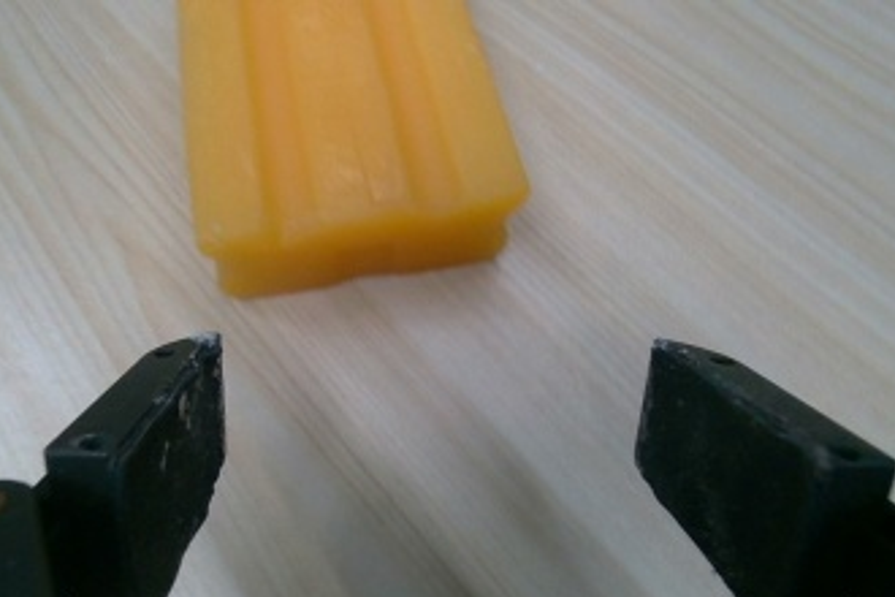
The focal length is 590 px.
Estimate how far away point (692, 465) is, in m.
0.083
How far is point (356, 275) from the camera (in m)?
0.148
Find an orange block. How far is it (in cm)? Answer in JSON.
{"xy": [359, 175], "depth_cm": 12.9}
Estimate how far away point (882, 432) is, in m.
0.140
